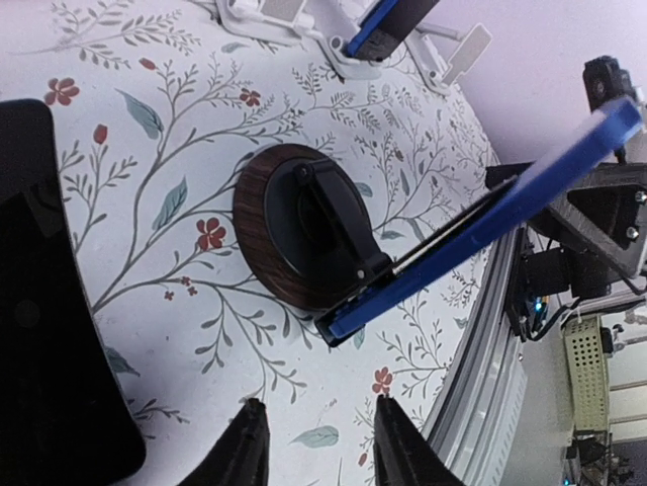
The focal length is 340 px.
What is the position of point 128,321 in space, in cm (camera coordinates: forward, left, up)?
(11.4, 7.2, -3.1)

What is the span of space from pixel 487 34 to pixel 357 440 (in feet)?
1.458

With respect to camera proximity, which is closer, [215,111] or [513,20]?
[215,111]

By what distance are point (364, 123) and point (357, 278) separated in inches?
5.25

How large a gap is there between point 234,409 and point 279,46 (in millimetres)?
225

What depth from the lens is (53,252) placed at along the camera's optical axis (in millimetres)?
93

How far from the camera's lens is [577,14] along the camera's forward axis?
0.360 meters

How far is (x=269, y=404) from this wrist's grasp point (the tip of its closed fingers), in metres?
0.059

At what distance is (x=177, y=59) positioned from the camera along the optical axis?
0.157 meters

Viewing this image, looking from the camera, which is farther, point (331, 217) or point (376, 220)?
point (376, 220)

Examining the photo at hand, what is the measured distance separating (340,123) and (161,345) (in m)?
0.187

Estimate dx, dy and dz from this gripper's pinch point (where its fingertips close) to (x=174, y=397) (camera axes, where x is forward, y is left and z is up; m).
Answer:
(0.022, 0.057, -0.010)

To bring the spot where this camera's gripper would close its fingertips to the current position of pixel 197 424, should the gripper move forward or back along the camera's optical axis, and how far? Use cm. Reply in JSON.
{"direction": "forward", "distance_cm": 2.4}

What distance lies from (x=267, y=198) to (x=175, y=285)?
5.9 centimetres

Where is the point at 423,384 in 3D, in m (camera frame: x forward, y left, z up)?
(0.219, -0.072, -0.102)

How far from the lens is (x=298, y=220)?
0.554ft

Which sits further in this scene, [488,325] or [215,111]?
[488,325]

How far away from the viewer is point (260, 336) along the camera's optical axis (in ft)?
0.492

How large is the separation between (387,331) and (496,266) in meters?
0.237

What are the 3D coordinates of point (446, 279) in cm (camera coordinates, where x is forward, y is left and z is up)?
(27.8, -10.7, -3.6)

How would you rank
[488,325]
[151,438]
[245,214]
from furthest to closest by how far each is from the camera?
1. [488,325]
2. [245,214]
3. [151,438]

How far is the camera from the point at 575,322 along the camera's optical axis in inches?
22.93

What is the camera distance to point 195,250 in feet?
0.462

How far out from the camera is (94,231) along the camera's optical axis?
0.113 m

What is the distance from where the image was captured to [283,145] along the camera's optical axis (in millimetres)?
184

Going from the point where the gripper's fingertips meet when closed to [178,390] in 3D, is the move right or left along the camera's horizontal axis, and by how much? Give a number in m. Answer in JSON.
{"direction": "left", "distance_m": 0.056}

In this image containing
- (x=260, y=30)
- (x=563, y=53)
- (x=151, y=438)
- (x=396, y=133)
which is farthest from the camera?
(x=563, y=53)
